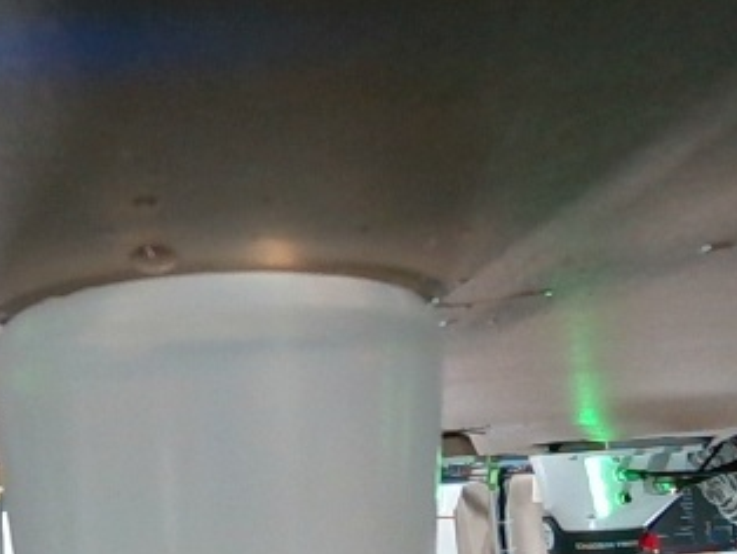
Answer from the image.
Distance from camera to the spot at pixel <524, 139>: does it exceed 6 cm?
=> Yes
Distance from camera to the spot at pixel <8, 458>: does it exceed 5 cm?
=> Yes
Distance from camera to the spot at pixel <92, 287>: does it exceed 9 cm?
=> Yes
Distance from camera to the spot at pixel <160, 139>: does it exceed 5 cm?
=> Yes
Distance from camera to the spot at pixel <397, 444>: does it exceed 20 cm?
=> No
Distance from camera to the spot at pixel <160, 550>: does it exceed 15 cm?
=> No
